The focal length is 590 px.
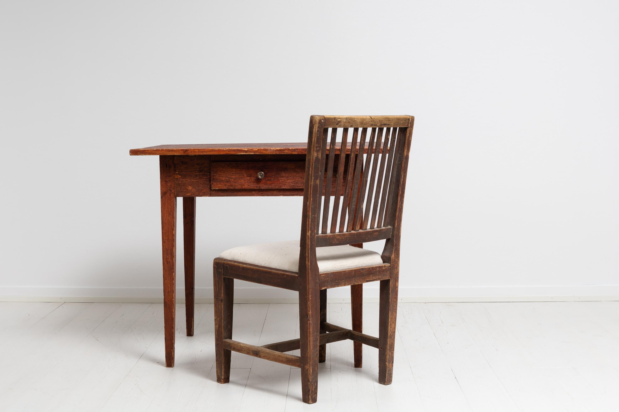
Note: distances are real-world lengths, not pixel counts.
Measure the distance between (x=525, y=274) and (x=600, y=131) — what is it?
87 centimetres

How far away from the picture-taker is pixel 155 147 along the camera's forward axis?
89.4 inches

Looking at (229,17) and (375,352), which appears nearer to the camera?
(375,352)

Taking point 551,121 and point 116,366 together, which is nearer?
point 116,366

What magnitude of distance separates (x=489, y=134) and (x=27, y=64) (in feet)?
8.25

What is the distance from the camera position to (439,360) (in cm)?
228

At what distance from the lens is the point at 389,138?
1872 millimetres

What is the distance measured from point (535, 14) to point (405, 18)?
2.25ft

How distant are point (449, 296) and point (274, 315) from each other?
98cm

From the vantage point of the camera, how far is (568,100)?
314 centimetres

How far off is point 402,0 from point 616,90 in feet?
4.09

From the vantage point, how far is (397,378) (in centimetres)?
211

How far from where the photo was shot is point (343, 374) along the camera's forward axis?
7.04 feet

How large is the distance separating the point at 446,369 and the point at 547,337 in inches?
26.0

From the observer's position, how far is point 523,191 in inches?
126

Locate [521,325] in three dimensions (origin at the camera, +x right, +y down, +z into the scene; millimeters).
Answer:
(998, 561, 2756)

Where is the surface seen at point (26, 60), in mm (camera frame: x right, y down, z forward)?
(-1527, -784, 3158)

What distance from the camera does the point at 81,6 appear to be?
312cm

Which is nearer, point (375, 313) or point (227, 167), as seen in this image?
point (227, 167)

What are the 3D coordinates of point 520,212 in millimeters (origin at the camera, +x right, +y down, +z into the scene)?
(1152, 35, 3197)

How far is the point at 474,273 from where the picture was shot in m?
3.21
